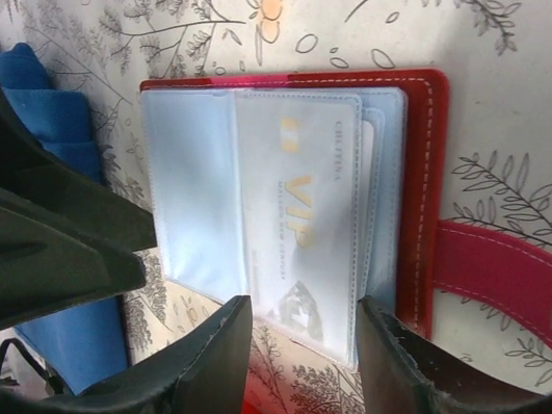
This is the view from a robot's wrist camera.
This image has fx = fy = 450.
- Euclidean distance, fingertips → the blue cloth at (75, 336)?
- about 231 mm
